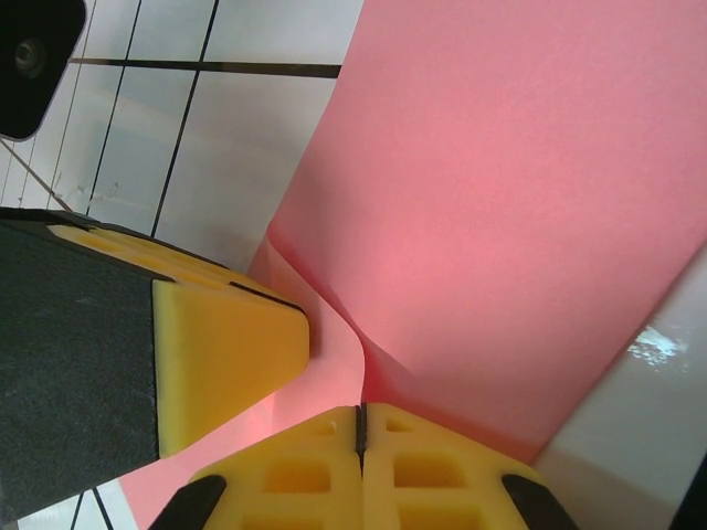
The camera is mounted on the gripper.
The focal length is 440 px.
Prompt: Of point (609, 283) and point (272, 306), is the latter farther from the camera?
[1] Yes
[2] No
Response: 1

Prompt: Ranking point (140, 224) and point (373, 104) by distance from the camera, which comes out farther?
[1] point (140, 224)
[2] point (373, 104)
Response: 1

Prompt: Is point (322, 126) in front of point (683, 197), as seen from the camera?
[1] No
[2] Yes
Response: 1

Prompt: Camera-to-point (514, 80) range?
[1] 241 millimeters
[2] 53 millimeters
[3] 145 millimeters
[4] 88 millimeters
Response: 4

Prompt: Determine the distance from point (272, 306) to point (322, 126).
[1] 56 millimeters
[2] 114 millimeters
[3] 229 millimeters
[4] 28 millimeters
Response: 1

